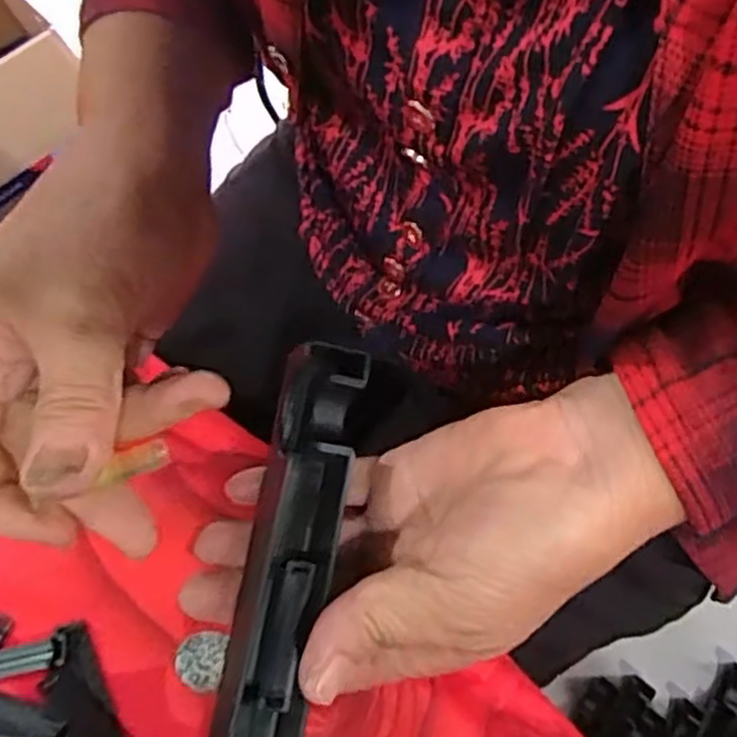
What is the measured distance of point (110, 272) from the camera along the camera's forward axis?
24.5cm

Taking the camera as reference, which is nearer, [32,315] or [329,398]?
[32,315]

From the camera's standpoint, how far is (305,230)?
414 mm

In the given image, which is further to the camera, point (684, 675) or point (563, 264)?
point (684, 675)

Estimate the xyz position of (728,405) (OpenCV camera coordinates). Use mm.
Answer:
(117, 12, 232)

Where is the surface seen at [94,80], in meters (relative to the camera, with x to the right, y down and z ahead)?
(-0.097, -0.104, 0.274)

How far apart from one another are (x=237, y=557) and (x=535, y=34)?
0.668 ft

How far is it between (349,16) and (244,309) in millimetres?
246

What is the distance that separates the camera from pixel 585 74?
169 mm

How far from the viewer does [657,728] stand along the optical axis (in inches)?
28.93

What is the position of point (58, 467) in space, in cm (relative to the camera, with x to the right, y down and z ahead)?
(-9.0, 2.7, 24.5)

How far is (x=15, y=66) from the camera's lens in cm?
93.9

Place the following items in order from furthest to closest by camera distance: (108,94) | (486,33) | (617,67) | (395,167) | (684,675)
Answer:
(684,675)
(395,167)
(108,94)
(486,33)
(617,67)

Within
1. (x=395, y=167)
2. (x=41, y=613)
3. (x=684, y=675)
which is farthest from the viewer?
(x=684, y=675)

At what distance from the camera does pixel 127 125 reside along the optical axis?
0.854 ft

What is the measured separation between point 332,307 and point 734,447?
0.881 ft

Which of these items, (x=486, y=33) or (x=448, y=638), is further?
(x=448, y=638)

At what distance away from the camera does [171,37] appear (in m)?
0.282

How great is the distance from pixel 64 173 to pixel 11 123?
0.807 metres

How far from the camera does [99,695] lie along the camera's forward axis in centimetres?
32.0

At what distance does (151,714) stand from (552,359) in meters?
0.212

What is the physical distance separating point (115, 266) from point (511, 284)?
13.7 cm

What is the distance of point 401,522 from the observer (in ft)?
0.934
